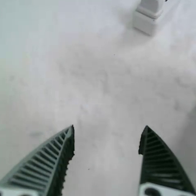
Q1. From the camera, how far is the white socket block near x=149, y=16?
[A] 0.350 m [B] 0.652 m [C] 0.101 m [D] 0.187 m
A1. [D]

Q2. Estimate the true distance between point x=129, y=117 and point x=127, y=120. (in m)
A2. 0.004 m

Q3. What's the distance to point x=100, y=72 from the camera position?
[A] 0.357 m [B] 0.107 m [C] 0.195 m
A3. [C]

